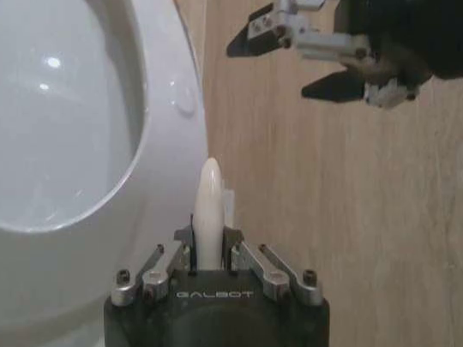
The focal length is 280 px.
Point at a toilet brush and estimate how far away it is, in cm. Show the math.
Pixel: (209, 200)
Endpoints: (193, 214), (224, 214)
Size in the image = 224 - 193 = 31 px
Physical size ~ 2.1 cm
Depth = focal length * physical size / size in the image = 280 * 2.1 / 31 = 19.0 cm
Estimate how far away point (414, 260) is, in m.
0.404
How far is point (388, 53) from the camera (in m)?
0.171
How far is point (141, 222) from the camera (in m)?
0.284
